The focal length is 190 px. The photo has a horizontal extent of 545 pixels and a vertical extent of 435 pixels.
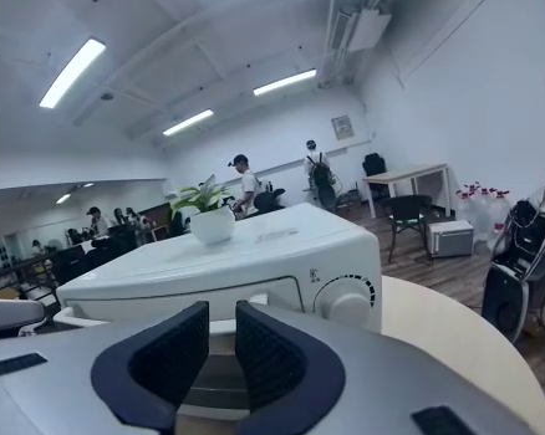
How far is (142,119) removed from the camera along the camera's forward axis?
320.3 cm

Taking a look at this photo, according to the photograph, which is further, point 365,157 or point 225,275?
point 365,157

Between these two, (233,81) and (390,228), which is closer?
(390,228)

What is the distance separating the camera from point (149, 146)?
13.223ft

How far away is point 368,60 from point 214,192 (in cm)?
461.7

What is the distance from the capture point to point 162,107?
3125 mm

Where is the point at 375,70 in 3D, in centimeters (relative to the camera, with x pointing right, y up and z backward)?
(213.8, 275.7, -301.0)

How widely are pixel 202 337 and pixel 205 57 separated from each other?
11.926 ft

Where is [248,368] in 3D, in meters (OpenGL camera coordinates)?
(-0.009, -0.086, -0.091)

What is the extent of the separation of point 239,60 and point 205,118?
180.8cm

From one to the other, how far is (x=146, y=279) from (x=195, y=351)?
4.38 inches

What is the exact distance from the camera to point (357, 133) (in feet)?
13.976

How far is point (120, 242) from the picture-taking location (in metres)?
2.229

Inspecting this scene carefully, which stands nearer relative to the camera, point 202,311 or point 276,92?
point 202,311

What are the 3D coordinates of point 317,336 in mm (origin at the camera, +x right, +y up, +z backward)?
(20, -48, -72)

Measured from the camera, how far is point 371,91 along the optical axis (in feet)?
11.467

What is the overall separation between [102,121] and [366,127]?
231.71 inches

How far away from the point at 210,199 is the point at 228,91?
4237mm

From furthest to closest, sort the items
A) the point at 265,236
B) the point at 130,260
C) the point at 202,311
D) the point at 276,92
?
the point at 276,92 → the point at 130,260 → the point at 265,236 → the point at 202,311

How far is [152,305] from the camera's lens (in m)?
0.157

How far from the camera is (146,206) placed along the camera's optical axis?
4.421 meters

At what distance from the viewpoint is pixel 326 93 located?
13.391 feet

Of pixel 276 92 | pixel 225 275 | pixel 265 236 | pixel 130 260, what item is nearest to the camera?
pixel 225 275
